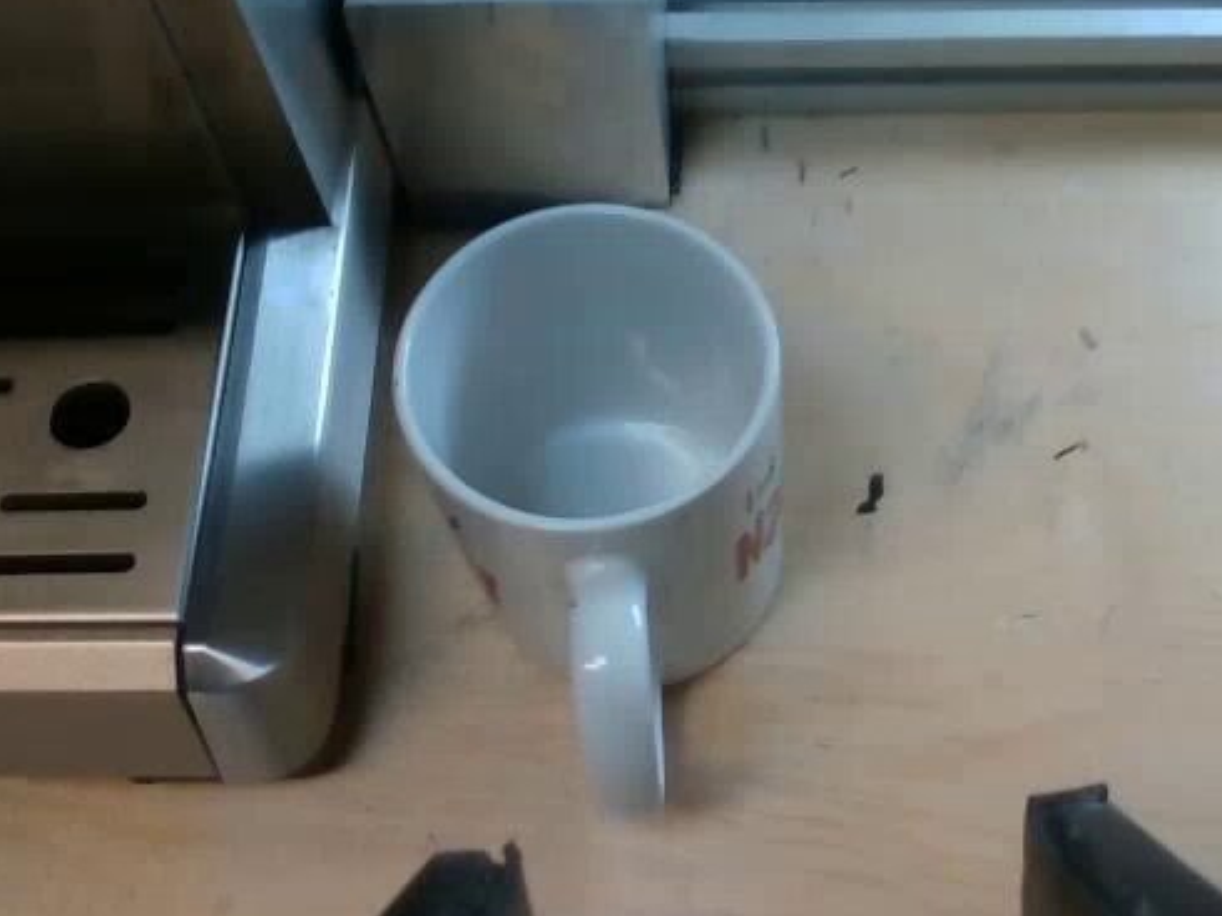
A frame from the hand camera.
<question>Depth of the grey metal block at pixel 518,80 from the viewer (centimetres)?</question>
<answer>40.7 cm</answer>
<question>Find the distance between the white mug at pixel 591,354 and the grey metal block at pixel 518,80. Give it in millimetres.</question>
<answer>86 mm</answer>
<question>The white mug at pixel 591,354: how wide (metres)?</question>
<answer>0.077 m</answer>
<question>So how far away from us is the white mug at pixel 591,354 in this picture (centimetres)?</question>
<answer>37.7 cm</answer>
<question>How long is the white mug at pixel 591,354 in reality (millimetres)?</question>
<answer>118 mm</answer>
